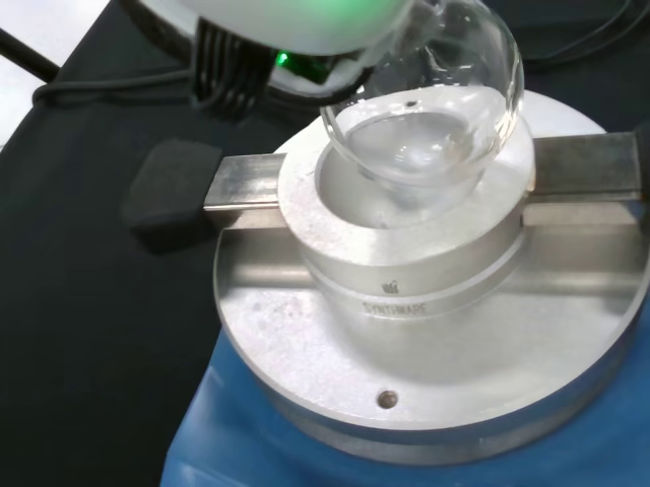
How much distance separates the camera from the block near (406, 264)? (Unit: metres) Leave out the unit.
0.171
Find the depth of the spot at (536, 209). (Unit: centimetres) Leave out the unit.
18.0
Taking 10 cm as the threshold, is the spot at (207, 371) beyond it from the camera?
Yes
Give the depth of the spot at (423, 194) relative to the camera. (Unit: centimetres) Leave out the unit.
18.9
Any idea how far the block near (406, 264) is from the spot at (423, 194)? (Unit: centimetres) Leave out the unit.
2.8
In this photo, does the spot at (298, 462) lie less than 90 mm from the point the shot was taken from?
No
